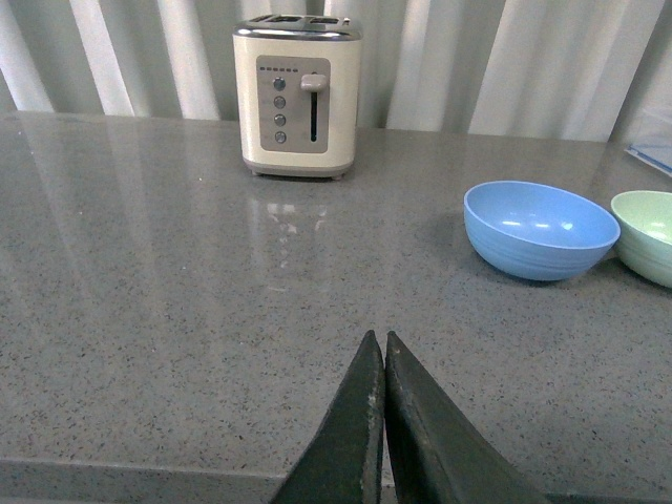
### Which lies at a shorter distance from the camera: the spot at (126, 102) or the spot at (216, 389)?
spot at (216, 389)

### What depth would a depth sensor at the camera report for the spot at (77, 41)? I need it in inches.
29.2

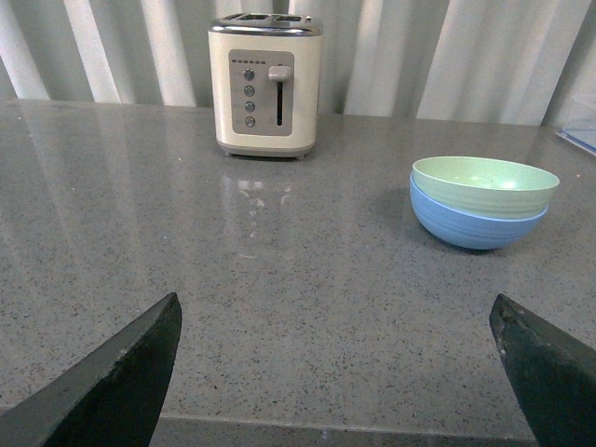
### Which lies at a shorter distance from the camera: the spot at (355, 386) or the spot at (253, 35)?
spot at (355, 386)

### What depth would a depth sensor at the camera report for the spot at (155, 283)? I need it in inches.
12.7

